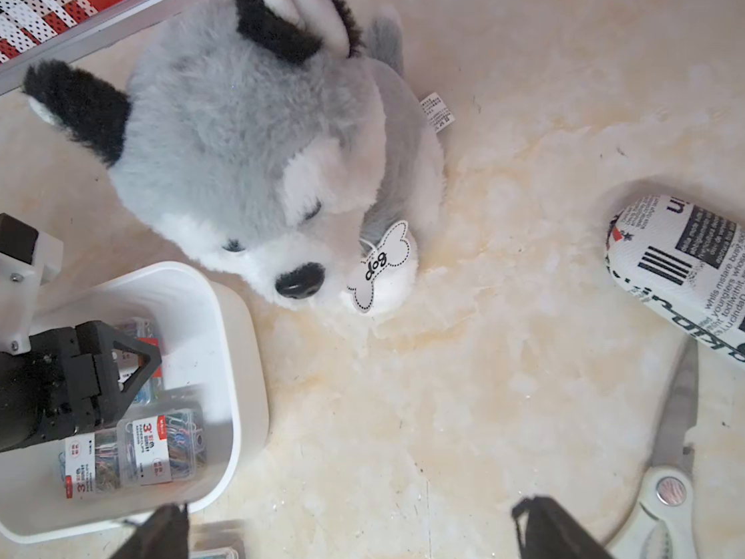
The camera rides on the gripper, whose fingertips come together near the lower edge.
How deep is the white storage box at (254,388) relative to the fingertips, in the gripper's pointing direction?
approx. 0.21 m
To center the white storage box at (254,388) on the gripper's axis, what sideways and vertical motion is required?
left: 0.08 m, down: 0.13 m
